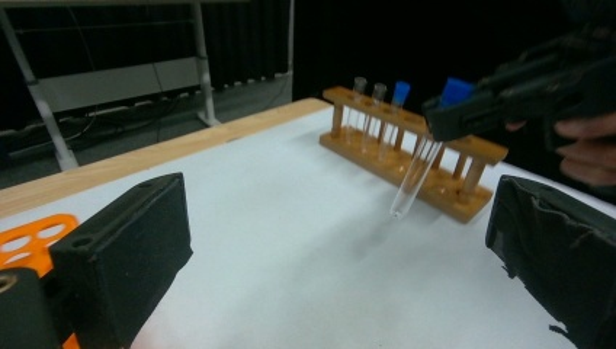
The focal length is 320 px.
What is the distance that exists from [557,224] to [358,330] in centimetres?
21.0

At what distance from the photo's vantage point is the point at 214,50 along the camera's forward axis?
7.184ft

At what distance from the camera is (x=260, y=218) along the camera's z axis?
34.7cm

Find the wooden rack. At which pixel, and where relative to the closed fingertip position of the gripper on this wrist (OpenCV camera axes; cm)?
[390, 167], offset (10.0, -1.5, 30.7)

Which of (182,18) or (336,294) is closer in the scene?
(336,294)

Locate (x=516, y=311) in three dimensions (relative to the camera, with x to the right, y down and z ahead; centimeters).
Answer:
(18.0, 11.8, 26.8)

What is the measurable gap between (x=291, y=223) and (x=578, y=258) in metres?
0.291

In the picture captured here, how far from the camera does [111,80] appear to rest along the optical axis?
4.908 ft

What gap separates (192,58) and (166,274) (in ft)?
6.073

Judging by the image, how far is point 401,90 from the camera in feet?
1.221

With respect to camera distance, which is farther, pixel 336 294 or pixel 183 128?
pixel 183 128

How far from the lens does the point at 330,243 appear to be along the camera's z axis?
0.322 metres

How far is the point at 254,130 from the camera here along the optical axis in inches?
22.19

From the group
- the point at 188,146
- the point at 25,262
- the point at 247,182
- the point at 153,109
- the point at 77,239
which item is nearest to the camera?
the point at 77,239

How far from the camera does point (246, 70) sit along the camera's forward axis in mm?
2456

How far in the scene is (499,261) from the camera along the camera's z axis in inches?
12.38

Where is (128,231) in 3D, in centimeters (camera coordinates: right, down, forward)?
(-3.6, 1.2, 6.4)

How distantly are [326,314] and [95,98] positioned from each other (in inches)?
65.78
